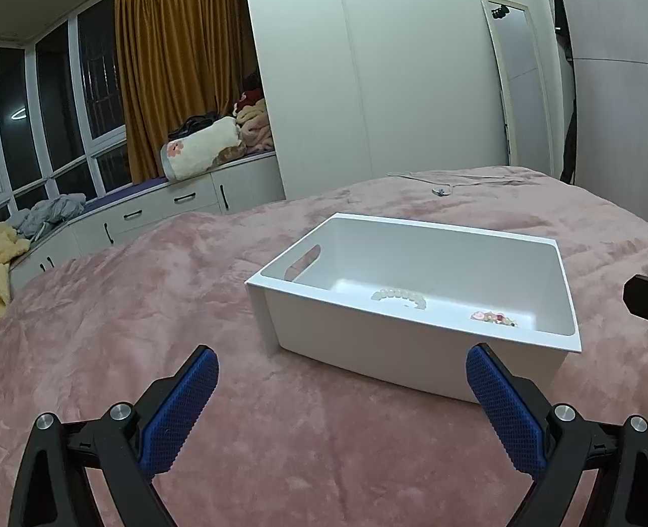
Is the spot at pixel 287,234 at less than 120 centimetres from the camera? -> yes
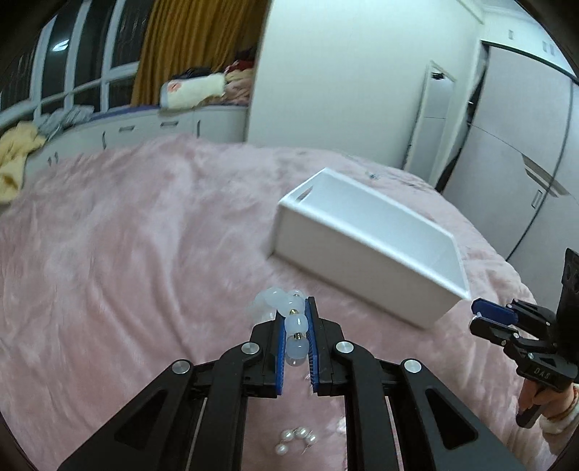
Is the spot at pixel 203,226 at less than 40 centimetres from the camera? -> yes
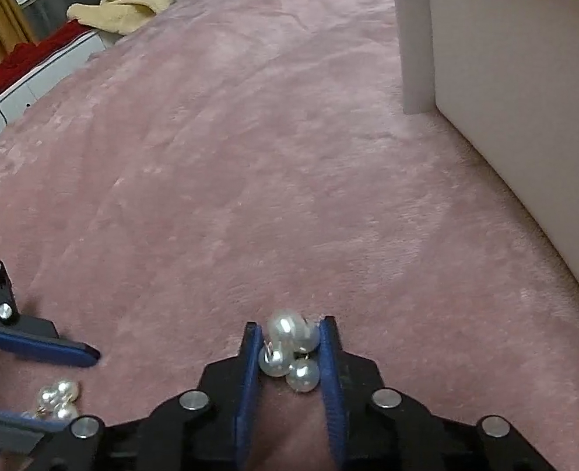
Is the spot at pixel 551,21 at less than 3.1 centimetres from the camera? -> no
